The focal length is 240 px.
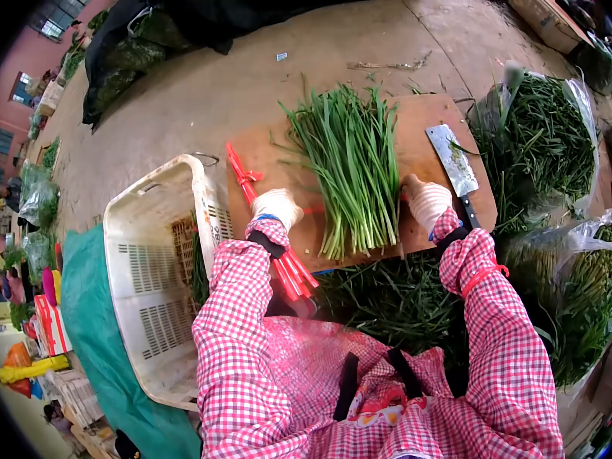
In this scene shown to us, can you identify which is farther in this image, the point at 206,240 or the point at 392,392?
the point at 206,240

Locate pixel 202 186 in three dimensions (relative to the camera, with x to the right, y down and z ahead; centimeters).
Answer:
(-23.8, -9.7, 49.7)

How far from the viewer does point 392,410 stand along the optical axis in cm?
26.7

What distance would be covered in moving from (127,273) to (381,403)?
814 mm

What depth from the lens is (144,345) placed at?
58.2 cm

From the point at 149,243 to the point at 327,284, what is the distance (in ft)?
2.191

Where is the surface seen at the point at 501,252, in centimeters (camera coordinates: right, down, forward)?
(56.3, 6.5, 50.3)

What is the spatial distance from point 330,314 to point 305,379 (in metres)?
0.353

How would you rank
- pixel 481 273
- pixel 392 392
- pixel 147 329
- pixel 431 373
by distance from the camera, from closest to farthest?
pixel 481 273
pixel 392 392
pixel 431 373
pixel 147 329

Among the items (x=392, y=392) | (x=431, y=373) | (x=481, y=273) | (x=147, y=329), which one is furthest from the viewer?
(x=147, y=329)

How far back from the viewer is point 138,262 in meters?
0.678

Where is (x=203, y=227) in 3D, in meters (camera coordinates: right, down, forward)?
(-0.222, -0.004, 0.478)

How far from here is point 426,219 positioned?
375mm

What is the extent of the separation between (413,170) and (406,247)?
0.548 ft

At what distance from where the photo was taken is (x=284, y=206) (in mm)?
405

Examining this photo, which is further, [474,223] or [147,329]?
[147,329]

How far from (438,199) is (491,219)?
19.4cm

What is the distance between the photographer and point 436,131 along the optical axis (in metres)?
0.454

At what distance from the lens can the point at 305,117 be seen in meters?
0.517

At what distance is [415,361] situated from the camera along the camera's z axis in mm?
466

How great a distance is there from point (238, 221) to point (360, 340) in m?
0.450

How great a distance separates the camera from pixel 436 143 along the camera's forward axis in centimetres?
44.8

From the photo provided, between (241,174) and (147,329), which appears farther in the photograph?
(147,329)
